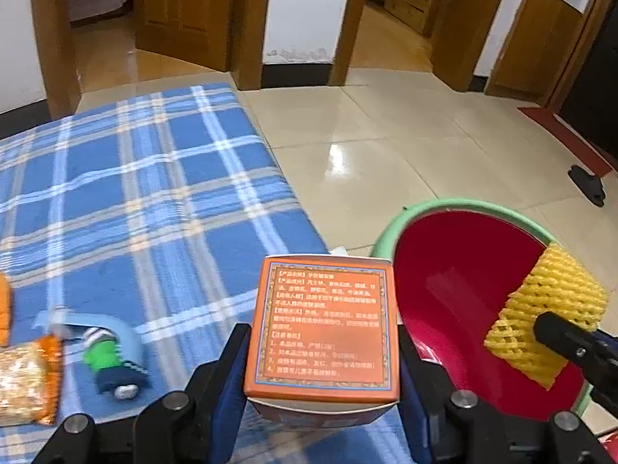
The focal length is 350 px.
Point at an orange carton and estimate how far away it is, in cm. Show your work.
Pixel: (324, 348)
Edges: (251, 340), (397, 342)
Apparent size = √((397 - 251)² + (342 - 340)²) = 146 px
Real size ≈ 4.3 cm
Depth = focal length · real size / apparent size = 350 · 4.3 / 146 = 10.3 cm
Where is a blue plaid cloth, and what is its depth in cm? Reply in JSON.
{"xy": [145, 211], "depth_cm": 23.3}
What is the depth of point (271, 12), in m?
1.245
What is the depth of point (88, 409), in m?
0.142
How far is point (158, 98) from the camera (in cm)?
33.0
